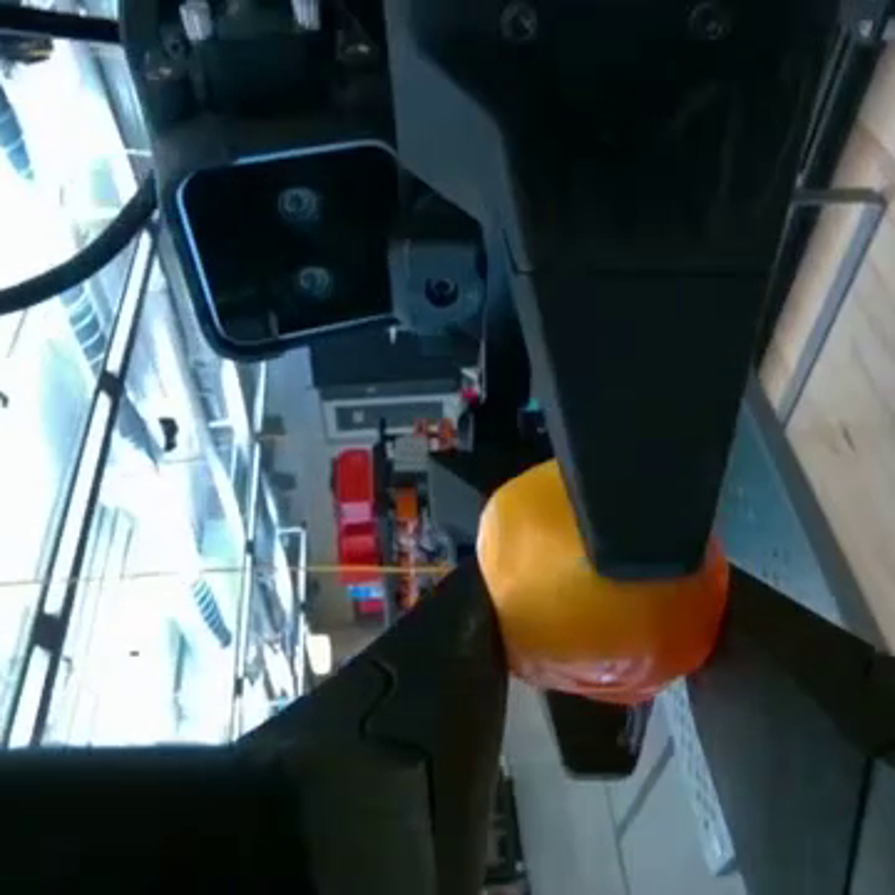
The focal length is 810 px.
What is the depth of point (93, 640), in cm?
362.7
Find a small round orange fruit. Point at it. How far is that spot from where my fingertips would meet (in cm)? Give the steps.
Where the fingertips would meet: at (598, 596), depth ~ 11.0 cm
Small round orange fruit: at (602, 635), depth ~ 8.4 cm
Ahead = object depth - fingertip depth = 8.4 - 11.0 = -2.6 cm
Right of the fingertips ~ -0.2 cm
Down from the fingertips ~ 0.0 cm
Straight-line distance = sqrt(ahead**2 + right**2 + down**2) = sqrt((-2.6)**2 + (-0.2)**2 + 0.0**2) = 2.6 cm
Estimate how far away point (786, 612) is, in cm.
8.4
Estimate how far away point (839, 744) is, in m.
0.063
